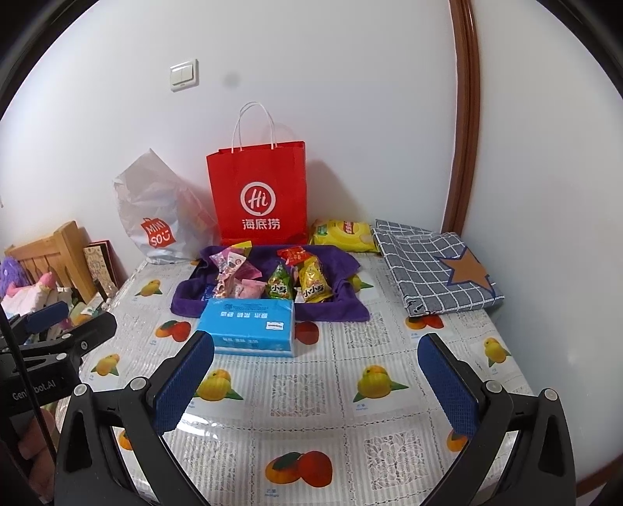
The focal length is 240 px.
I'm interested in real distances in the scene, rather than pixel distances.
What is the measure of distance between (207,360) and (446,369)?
10.6 cm

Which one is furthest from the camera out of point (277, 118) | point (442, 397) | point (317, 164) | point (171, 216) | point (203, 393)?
point (317, 164)

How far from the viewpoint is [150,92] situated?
17.07 inches

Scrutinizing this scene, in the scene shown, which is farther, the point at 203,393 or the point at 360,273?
the point at 360,273

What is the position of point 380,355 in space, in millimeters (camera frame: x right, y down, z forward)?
(104, 149, 364)

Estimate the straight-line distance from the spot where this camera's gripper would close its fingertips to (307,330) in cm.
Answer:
29.6

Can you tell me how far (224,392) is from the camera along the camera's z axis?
303 mm

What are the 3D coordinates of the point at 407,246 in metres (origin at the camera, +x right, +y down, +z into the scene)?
(0.244, -0.050, 0.611)

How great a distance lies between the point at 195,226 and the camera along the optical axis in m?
0.549

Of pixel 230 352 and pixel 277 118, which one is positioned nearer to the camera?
pixel 230 352

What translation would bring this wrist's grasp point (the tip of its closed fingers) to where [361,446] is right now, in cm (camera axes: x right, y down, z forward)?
(5.6, 19.6, 11.0)

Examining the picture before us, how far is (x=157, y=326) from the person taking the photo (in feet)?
1.313

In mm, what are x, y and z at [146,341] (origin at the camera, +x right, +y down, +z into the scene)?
(-333, 150, 366)

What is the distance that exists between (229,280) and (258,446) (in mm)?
316

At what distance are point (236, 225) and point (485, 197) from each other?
0.669 m

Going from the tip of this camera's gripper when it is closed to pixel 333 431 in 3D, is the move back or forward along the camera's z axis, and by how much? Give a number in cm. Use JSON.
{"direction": "forward", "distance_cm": 12.9}

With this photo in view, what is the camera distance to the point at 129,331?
0.379 metres

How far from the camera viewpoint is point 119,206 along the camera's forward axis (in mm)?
439

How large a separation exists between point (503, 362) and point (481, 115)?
623 mm

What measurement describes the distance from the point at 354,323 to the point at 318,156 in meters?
0.441

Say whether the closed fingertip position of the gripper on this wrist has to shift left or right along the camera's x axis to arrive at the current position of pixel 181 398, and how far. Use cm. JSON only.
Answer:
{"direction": "left", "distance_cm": 5.4}

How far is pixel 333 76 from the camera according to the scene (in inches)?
18.74

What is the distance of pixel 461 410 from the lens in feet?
0.208

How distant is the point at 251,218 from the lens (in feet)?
1.826

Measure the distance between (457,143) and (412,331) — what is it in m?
0.565

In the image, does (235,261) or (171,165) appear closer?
(235,261)

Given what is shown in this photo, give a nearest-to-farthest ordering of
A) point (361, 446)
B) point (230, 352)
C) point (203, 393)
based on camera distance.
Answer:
1. point (361, 446)
2. point (203, 393)
3. point (230, 352)
